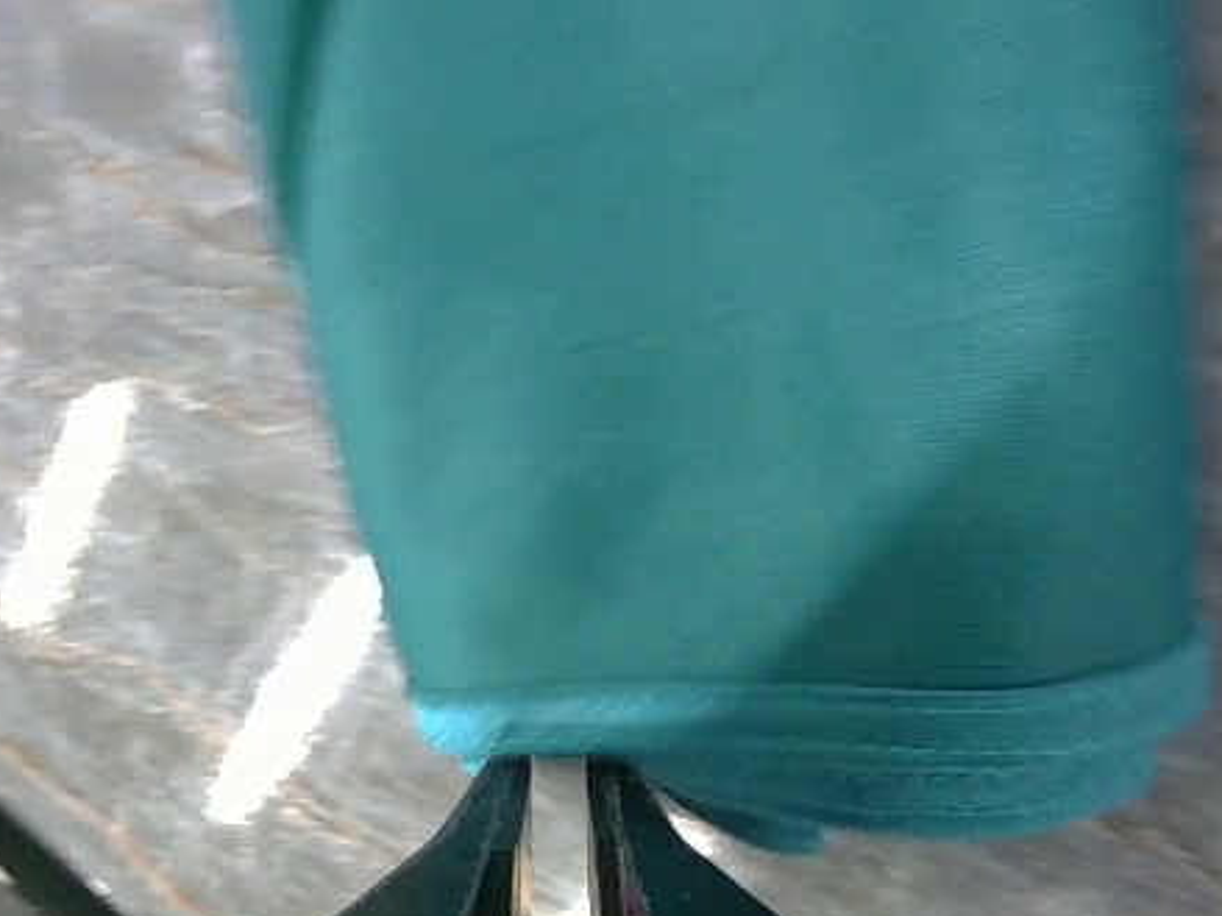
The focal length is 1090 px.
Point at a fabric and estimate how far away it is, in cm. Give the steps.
Location: (750, 279)
Endpoints: (331, 408), (1188, 372)
Span in pixels = √((1188 - 331)² + (408 - 372)²) = 858 px
True span ≈ 9.4 cm
Distance = focal length · true span / span in pixels = 1090 · 9.4 / 858 = 11.9 cm
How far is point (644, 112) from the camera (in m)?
0.108
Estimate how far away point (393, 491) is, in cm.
13.4
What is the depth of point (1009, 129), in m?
0.098
